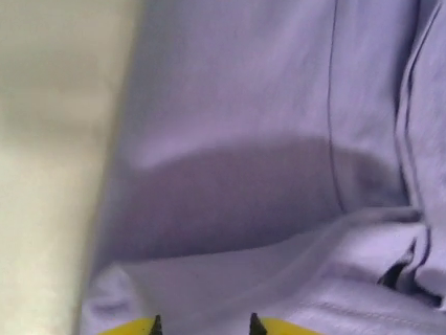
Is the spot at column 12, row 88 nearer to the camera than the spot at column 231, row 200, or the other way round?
spot at column 12, row 88
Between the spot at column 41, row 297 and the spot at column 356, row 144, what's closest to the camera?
spot at column 41, row 297
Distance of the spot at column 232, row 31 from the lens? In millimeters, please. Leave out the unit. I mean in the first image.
141
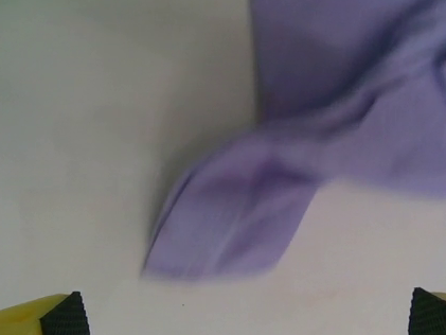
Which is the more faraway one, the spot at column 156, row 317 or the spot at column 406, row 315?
spot at column 406, row 315
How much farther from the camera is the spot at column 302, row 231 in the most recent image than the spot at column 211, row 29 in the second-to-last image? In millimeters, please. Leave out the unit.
42
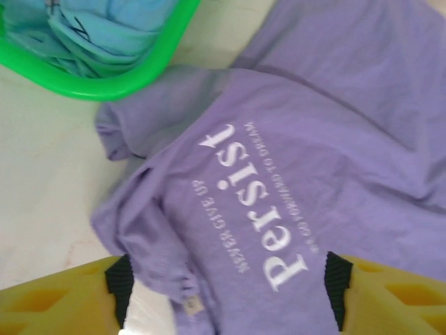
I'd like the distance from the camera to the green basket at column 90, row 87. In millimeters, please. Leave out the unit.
197
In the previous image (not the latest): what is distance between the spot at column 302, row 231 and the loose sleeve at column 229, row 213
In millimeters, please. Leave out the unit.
35
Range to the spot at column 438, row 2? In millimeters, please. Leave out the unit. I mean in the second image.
190
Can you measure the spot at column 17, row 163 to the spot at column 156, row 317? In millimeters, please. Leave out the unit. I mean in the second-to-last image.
78
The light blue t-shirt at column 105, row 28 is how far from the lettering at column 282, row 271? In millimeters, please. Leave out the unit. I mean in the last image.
306
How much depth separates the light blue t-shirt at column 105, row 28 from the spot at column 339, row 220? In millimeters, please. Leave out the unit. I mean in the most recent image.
96
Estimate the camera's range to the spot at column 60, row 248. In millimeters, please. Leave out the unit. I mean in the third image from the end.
132
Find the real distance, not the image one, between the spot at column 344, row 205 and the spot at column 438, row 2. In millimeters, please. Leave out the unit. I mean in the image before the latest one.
106
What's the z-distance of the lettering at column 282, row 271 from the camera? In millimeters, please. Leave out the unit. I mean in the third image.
315
